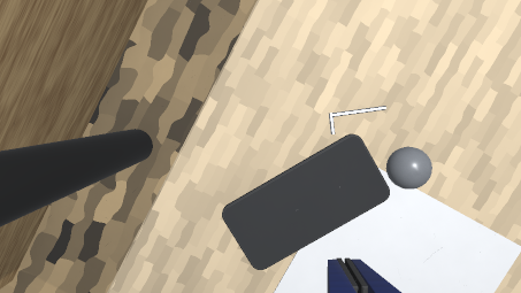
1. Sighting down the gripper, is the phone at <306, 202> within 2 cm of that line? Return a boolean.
False
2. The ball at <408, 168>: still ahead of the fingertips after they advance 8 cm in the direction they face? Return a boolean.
True
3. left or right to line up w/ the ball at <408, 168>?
Right
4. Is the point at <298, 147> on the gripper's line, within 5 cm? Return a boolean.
True
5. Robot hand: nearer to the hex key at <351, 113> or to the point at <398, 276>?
The hex key at <351, 113>
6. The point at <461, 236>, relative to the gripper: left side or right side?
Right
